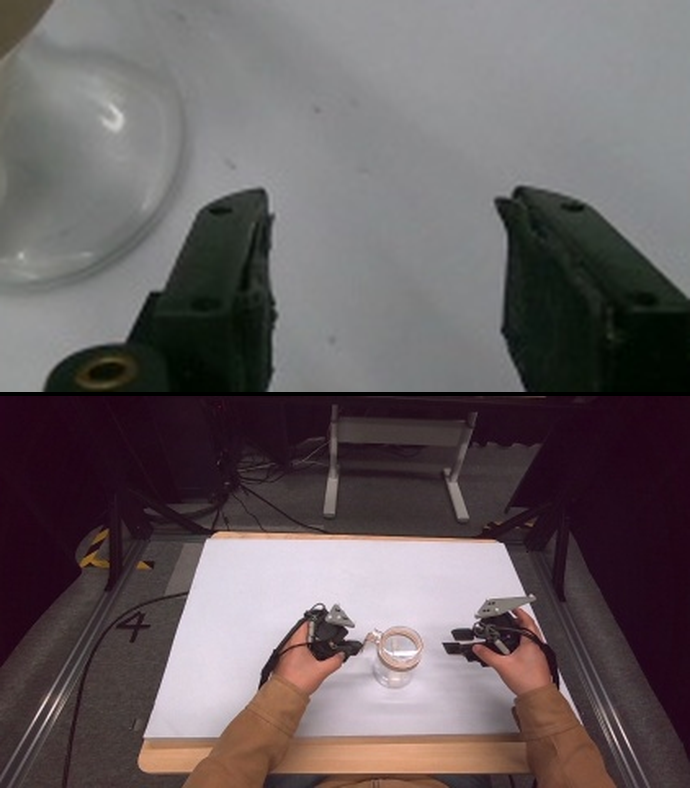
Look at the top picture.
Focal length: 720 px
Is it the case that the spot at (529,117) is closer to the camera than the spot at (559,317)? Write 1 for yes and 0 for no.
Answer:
0
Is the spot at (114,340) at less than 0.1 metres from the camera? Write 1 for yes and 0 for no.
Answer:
0
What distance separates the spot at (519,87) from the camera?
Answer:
Roughly 0.194 metres from the viewpoint.
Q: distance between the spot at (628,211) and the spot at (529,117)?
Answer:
They're about 0.034 metres apart.
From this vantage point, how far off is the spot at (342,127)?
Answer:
Maybe 0.192 metres.
